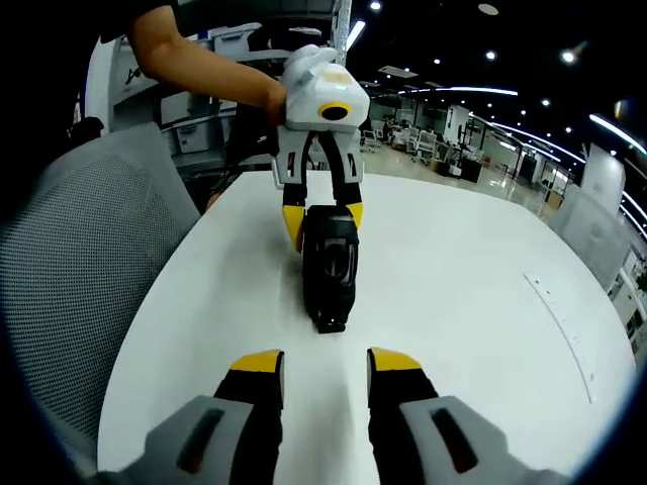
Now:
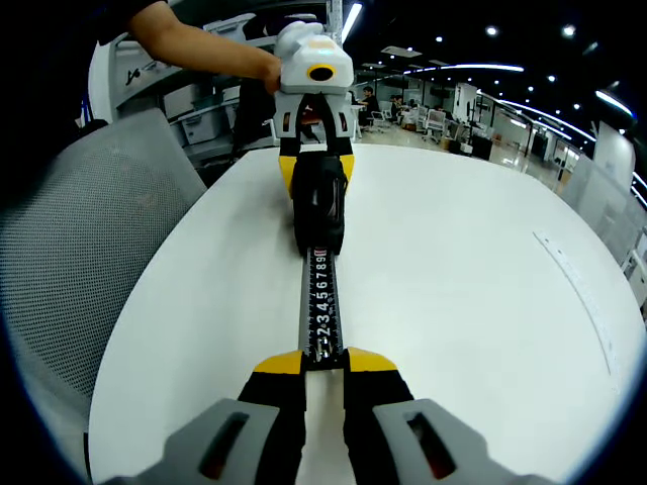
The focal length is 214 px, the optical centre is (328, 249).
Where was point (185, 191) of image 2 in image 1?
[178, 215]
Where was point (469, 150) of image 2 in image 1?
[458, 172]
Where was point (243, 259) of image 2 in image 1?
[244, 304]
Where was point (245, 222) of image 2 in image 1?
[243, 260]
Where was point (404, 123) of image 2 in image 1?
[395, 143]
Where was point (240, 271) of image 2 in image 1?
[242, 318]
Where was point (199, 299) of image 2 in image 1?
[201, 346]
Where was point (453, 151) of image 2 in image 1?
[442, 173]
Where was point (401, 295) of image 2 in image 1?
hidden
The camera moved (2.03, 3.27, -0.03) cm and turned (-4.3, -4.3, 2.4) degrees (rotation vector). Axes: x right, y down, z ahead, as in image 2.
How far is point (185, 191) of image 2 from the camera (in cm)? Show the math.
Match in image 1: (178, 215)
Lens distortion: too large to triangulate
Estimated depth ≈ 30.6 cm
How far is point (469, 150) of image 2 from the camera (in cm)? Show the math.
Match in image 1: (458, 172)
Lens distortion: too large to triangulate
Estimated depth ≈ 339.9 cm
